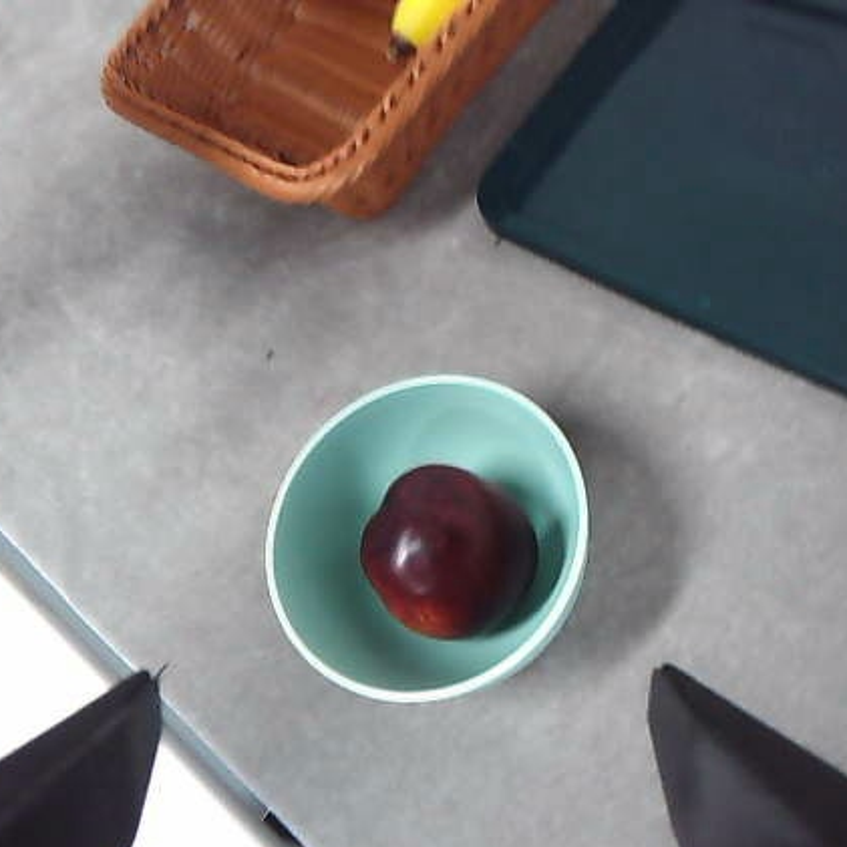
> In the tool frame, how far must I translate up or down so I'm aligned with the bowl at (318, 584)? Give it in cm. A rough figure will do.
Down 9 centimetres
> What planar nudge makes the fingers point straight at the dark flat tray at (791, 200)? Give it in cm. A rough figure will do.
Right 16 centimetres; up 4 centimetres
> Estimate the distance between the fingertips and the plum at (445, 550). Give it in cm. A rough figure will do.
18 centimetres
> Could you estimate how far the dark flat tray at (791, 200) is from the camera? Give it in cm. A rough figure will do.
37 centimetres
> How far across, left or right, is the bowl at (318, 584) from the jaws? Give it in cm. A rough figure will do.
Left 3 centimetres
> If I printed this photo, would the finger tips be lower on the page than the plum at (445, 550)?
Yes
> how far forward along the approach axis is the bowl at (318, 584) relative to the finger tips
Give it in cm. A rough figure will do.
21 centimetres
